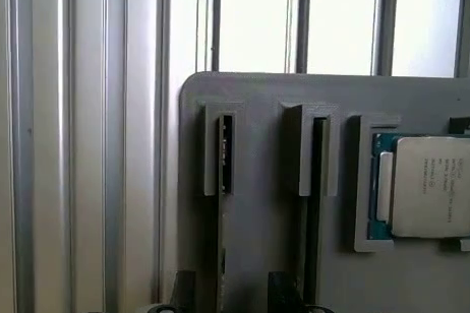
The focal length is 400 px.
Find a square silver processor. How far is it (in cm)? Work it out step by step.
Pixel: (436, 183)
Edges: (434, 238), (439, 136)
Apparent span = √((439 - 434)² + (238 - 136)²) = 102 px
True span ≈ 4.2 cm
Distance from the camera = focal length × true span / apparent span = 400 × 4.2 / 102 = 16.5 cm
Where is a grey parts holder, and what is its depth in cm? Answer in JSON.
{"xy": [289, 214], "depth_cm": 17.7}
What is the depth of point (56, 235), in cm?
18.3
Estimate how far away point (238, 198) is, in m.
0.17
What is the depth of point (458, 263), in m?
0.18
